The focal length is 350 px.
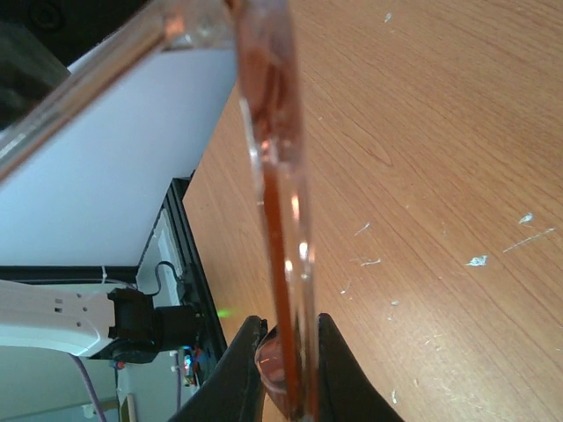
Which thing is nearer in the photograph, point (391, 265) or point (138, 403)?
point (391, 265)

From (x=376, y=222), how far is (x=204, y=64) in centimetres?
41.5

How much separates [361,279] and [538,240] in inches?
5.26

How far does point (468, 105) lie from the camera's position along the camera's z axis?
23.5 centimetres

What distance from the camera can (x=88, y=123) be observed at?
0.550 metres

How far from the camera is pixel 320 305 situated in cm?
32.9

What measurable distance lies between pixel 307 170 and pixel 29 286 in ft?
1.029

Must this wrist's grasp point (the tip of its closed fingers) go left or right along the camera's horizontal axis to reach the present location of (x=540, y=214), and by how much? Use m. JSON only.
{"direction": "right", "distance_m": 0.147}

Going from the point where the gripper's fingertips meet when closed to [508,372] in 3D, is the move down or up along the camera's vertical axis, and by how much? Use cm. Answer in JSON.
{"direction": "down", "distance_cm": 6.3}

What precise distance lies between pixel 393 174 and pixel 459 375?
15.0 centimetres

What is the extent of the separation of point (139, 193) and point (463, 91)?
608 mm

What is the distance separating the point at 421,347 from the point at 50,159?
2.002 feet

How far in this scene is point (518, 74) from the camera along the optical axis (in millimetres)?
212

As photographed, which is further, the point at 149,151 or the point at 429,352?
the point at 149,151

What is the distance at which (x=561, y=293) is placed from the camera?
18.4cm

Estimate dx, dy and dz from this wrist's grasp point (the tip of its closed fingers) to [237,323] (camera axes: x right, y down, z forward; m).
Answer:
(-0.059, 0.116, 0.351)

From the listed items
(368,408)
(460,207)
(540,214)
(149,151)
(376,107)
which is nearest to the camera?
(368,408)

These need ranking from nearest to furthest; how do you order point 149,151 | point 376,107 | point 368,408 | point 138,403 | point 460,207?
point 368,408 < point 460,207 < point 376,107 < point 149,151 < point 138,403

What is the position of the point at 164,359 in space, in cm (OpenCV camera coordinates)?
(-21.4, 27.3, 62.3)

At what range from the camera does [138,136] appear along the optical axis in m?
0.599

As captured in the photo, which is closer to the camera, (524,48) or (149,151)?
(524,48)

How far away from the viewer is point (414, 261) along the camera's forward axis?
25.6 cm

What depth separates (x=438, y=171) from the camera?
0.814 feet

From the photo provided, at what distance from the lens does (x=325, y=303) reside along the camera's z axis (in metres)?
0.324

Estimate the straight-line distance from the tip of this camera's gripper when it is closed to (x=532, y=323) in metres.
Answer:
0.174

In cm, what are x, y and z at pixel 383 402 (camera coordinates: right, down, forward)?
(1.6, 3.1, 5.5)

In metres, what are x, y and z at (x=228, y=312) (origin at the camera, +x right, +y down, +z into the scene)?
(-0.072, 0.141, 0.469)
